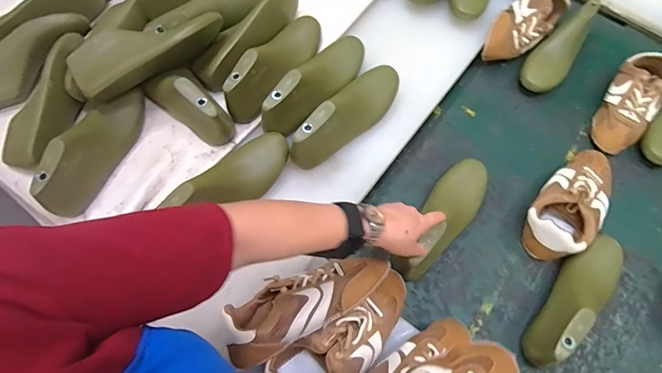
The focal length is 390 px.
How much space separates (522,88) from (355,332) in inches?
23.96

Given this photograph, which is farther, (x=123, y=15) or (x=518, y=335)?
(x=123, y=15)

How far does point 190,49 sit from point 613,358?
85.9 cm

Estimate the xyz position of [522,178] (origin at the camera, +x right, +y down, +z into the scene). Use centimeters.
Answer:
(36.0, -1.6, 72.0)

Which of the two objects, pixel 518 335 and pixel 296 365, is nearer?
pixel 296 365

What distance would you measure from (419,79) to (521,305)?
440 millimetres

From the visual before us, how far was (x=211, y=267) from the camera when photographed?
0.33m

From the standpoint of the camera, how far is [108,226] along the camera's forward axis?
265 millimetres

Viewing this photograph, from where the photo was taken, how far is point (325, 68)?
2.228ft

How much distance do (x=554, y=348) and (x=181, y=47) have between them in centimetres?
72.7

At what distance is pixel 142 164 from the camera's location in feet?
2.10

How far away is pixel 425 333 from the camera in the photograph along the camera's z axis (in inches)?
20.97

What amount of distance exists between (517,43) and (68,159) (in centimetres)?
83.2

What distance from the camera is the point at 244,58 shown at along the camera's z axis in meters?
0.63

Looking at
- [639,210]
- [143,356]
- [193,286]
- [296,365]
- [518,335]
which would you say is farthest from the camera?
[639,210]

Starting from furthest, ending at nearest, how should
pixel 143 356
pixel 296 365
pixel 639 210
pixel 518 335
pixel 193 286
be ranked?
pixel 639 210 → pixel 518 335 → pixel 296 365 → pixel 193 286 → pixel 143 356

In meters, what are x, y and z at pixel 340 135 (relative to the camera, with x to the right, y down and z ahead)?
(0.015, -0.084, 0.643)

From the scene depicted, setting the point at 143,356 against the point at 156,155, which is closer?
the point at 143,356

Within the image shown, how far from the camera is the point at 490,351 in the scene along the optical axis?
39.9 centimetres

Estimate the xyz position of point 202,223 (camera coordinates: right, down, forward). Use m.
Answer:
(-0.104, 0.030, 0.314)

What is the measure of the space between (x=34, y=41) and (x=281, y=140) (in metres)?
0.45

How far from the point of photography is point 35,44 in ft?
2.15

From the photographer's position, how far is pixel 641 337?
615 mm
